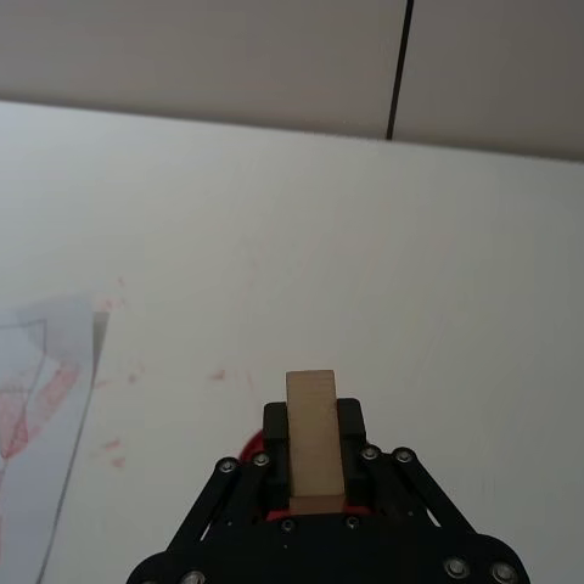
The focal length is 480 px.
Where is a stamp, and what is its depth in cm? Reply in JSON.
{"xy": [312, 436], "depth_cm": 15.5}
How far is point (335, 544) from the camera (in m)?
0.10
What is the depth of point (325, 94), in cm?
37.3
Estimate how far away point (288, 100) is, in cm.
38.1
